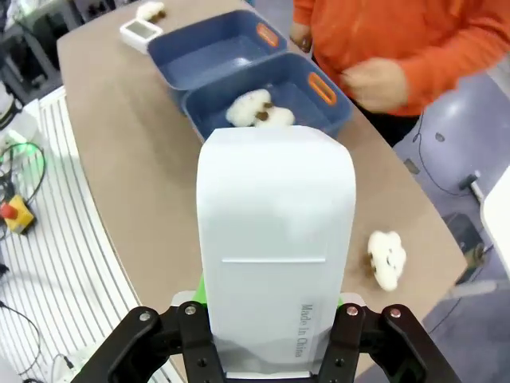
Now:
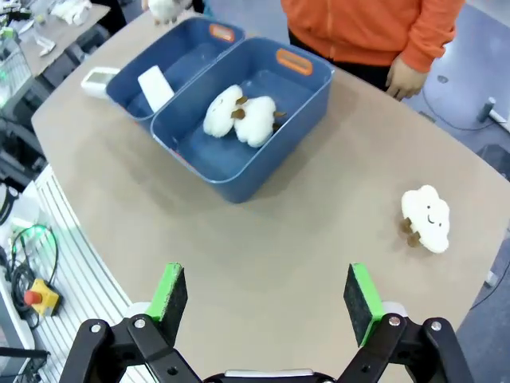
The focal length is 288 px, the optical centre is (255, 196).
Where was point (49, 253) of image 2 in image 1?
[34, 173]
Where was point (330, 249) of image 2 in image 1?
hidden
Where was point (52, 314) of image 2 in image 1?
[21, 233]
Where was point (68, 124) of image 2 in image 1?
[95, 61]
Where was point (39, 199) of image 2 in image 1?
[39, 119]
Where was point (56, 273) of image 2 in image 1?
[37, 194]
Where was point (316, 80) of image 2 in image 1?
[335, 112]
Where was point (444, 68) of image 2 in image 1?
[444, 126]
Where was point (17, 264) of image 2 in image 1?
[0, 174]
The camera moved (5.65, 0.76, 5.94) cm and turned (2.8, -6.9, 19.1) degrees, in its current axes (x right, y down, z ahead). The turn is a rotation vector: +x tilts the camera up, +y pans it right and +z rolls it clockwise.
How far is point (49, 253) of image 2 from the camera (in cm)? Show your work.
In image 1: (34, 173)
Lens distortion: too large to triangulate
Depth: about 68.7 cm
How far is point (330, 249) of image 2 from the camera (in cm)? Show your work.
In image 1: hidden, so can't triangulate
Depth: about 41.5 cm
